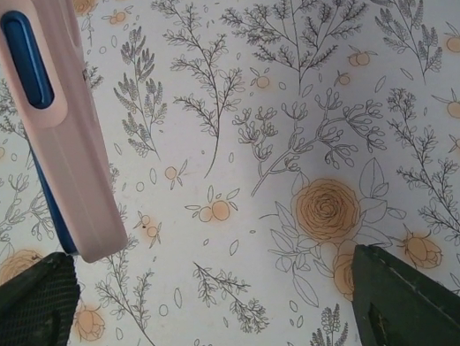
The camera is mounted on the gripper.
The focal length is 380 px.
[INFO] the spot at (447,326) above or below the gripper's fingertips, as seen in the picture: below
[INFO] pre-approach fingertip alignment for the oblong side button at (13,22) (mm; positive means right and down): (-40, -60)
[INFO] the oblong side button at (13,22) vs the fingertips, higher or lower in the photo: higher
